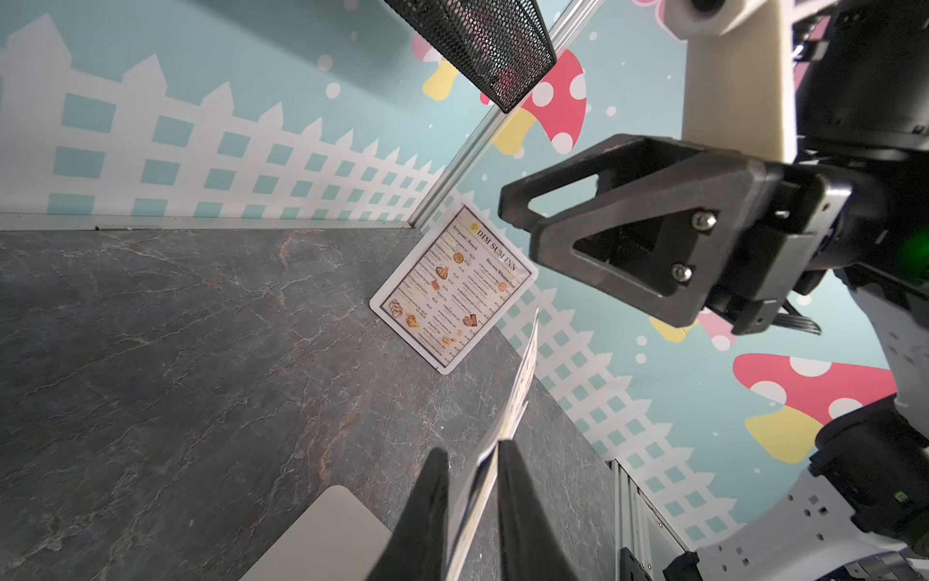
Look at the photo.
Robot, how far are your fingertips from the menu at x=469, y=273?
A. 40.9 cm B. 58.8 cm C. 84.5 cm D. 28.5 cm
A
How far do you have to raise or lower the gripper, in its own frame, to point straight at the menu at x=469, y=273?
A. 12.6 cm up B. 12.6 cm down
B
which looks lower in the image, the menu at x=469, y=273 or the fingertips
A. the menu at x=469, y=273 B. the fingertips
B
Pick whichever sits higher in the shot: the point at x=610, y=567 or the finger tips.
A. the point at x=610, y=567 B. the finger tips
B
